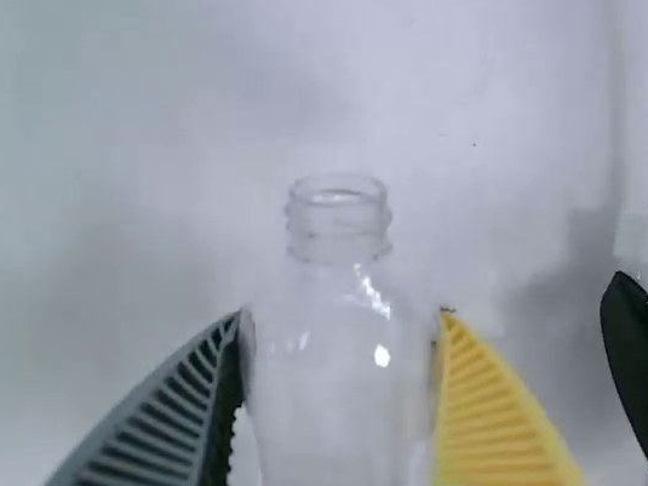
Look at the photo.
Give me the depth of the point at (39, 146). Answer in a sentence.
It's about 20.8 cm away.
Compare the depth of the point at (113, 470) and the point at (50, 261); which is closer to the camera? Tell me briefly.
The point at (113, 470), by the look of it.
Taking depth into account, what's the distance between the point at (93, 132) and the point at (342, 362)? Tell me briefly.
~13.8 cm
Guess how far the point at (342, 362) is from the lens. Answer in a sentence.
It's 13.1 cm away.
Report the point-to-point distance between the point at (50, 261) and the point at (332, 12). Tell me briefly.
Approximately 14.2 cm.
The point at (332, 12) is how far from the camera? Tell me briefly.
Somewhere near 19.7 cm.
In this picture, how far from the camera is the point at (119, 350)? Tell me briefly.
Depth: 21.3 cm.
